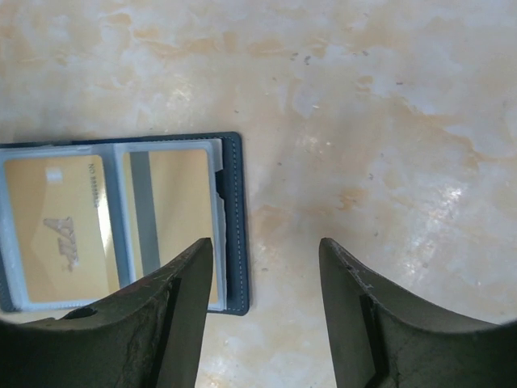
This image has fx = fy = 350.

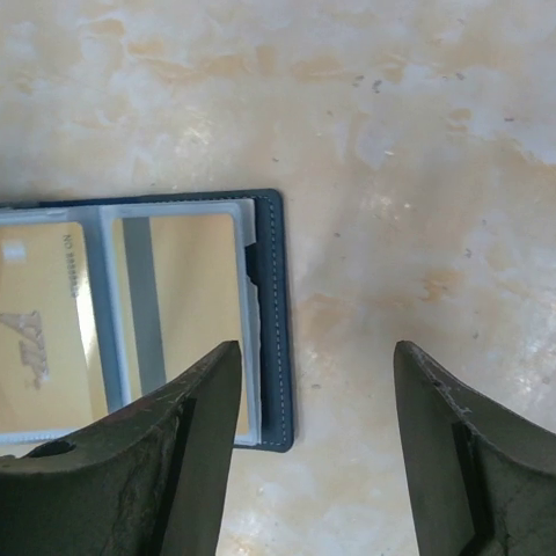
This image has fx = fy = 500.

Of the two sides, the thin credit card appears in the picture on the left.
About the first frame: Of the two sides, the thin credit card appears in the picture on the left.
